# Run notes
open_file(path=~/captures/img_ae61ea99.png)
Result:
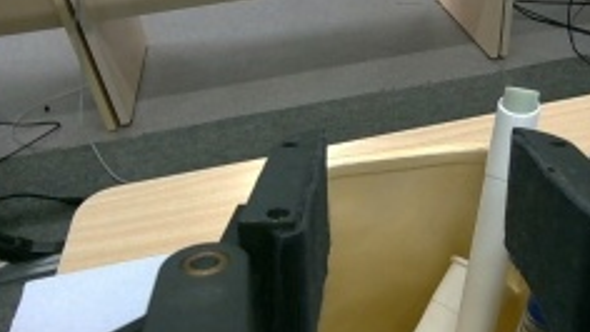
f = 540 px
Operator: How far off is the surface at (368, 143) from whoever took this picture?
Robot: Somewhere near 16.3 inches.
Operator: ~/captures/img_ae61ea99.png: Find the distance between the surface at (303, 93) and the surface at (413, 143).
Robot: Best guess: 53.3 inches.
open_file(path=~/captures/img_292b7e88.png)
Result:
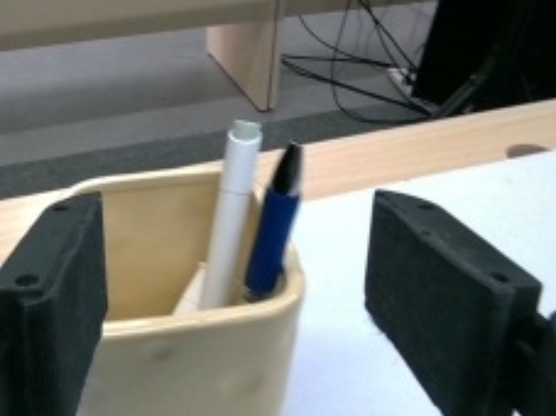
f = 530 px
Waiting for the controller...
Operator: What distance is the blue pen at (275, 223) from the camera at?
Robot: The blue pen at (275, 223) sits about 6.6 inches away.
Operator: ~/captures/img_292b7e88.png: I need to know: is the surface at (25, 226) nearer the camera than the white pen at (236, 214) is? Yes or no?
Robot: No.
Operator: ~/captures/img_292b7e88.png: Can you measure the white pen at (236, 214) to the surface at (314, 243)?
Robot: It's about 6.6 inches.
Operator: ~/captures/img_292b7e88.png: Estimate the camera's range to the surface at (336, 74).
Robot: Close to 81.9 inches.
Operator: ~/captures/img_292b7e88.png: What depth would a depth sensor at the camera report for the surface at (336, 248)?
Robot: 14.3 inches from the camera.
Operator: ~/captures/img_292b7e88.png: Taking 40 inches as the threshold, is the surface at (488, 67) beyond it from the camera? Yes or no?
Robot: Yes.
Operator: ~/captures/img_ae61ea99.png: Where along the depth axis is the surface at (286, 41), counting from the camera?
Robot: Estimated at 79.7 inches.
